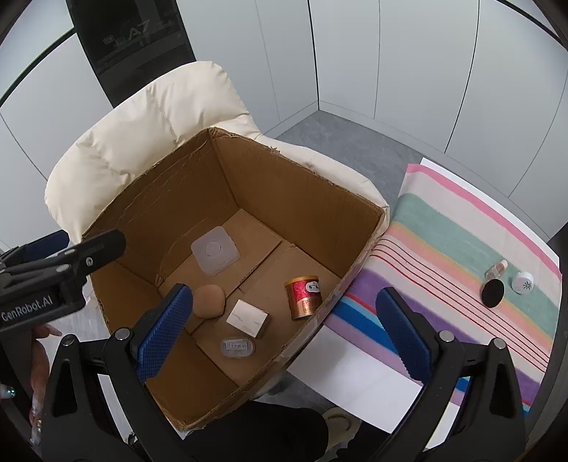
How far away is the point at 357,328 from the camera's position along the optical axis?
299 millimetres

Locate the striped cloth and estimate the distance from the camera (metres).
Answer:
(445,227), 0.354 metres

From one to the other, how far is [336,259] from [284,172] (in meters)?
0.160

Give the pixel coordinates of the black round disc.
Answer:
(493, 293)

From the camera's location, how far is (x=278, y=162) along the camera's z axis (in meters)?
0.266

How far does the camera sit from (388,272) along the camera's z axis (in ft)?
1.091

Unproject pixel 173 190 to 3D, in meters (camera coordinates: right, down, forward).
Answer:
(-0.186, -0.066, 0.340)

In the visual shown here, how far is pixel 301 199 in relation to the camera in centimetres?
28.9

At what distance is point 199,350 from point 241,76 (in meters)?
1.066

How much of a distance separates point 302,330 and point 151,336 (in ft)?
0.374

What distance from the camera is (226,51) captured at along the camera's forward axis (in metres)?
0.713

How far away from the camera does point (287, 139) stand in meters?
1.266

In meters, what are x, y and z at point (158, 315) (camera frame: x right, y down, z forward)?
(-0.052, 0.035, 0.077)

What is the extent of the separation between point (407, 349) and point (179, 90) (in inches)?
21.46

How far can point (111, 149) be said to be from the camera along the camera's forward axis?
1.131 ft

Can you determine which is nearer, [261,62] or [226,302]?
[226,302]

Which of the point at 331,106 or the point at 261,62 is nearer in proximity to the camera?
the point at 261,62

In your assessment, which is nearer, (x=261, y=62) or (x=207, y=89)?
(x=207, y=89)

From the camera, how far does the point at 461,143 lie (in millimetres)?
812

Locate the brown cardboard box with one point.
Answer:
(358, 256)
